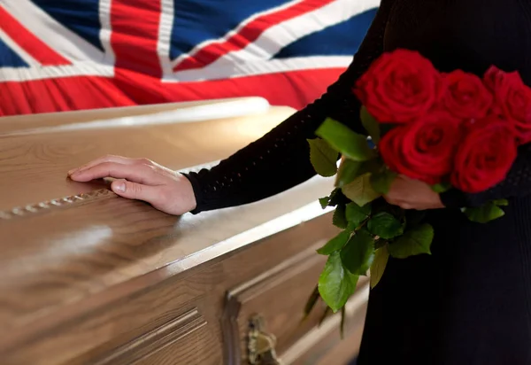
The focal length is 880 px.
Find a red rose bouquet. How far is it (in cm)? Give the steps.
Location: (418, 149)
Endpoints: (306, 310), (492, 67)
Apparent size = √((492 - 306)² + (310 - 67)²) = 306 px
Physical size ≈ 35.1 cm
Distance from the camera = focal length × physical size / apparent size = 880 × 35.1 / 306 = 100.9 cm
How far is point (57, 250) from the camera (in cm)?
112.3
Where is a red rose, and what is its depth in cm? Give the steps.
Location: (399, 87)
Endpoints: (357, 96), (442, 78)
Apparent size = √((442 - 357)² + (96 - 78)²) = 87 px
Physical size ≈ 9.7 cm
Distance from the camera = focal length × physical size / apparent size = 880 × 9.7 / 87 = 98.1 cm
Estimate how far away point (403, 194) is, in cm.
109.1
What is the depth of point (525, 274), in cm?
118.4
